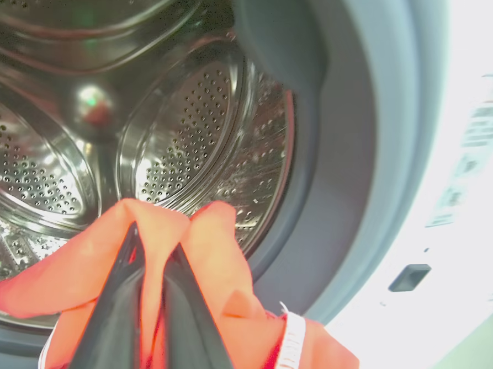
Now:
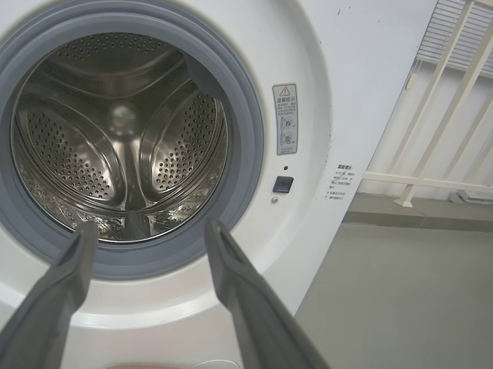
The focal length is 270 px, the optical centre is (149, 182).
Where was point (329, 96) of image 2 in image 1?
out of view
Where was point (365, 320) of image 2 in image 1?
hidden
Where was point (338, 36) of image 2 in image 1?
out of view
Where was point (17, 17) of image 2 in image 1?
out of view
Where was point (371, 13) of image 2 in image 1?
out of view
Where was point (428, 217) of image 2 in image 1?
hidden
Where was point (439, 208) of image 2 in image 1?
hidden
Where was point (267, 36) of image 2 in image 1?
out of view
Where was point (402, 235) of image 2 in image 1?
hidden
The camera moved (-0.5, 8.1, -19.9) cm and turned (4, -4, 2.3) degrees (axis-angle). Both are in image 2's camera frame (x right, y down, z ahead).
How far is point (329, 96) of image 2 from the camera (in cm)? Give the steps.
Match in image 1: out of view, so can't triangulate
Depth ≈ 28.4 cm
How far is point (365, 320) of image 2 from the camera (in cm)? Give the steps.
Match in image 1: hidden, so can't triangulate
Depth ≈ 75.3 cm
